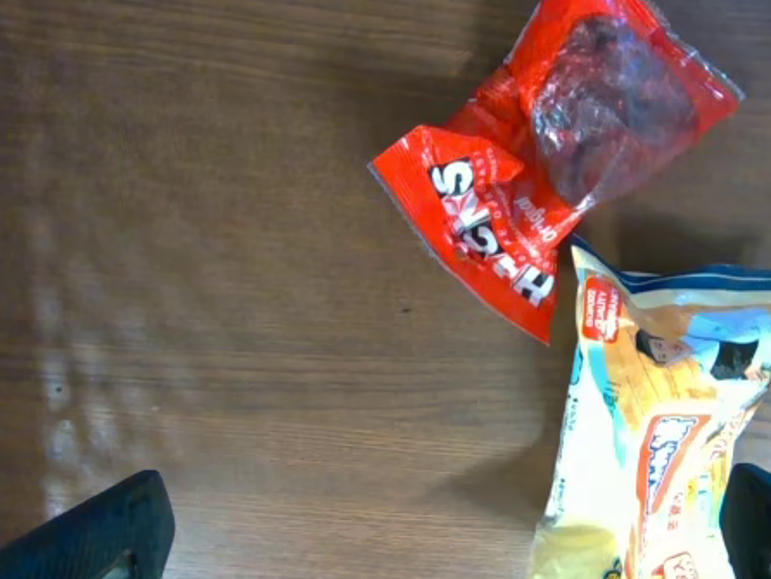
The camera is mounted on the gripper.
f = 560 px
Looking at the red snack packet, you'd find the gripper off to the left in this shot.
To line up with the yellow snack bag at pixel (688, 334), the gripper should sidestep right.
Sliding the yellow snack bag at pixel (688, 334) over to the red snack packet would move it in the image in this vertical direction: up.
